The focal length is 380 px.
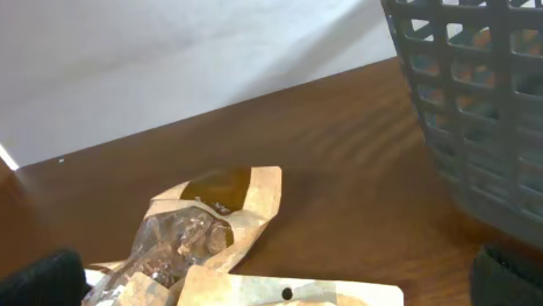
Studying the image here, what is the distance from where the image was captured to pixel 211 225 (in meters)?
0.33

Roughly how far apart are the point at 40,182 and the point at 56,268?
642 mm

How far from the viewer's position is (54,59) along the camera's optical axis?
607mm

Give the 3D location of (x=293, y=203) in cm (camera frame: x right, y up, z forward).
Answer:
(2.3, -5.0, 38.2)

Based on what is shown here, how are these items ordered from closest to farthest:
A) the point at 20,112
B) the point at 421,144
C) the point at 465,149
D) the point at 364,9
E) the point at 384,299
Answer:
the point at 465,149, the point at 384,299, the point at 421,144, the point at 364,9, the point at 20,112

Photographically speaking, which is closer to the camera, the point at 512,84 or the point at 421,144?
the point at 512,84

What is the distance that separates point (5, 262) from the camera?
0.47 m

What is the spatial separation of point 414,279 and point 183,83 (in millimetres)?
479

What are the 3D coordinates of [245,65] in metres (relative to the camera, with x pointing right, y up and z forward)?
(-0.041, 0.141, 0.607)

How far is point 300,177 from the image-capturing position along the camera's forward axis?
412mm

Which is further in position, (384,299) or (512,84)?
(384,299)

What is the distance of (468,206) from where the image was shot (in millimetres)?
273

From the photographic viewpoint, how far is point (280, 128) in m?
0.52

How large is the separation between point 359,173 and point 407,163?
4.8 centimetres

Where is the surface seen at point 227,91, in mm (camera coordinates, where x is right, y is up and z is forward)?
(-73, 104, 632)

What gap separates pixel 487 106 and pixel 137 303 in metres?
0.26

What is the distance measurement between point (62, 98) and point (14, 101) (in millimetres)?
83

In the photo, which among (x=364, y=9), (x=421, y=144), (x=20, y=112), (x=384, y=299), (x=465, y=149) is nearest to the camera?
(x=465, y=149)

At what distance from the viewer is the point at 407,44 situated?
21.0 cm

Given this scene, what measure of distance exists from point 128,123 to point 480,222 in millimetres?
570

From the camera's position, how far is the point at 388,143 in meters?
0.41

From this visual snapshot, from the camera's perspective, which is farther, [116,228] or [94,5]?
[94,5]

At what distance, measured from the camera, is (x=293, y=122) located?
520 mm
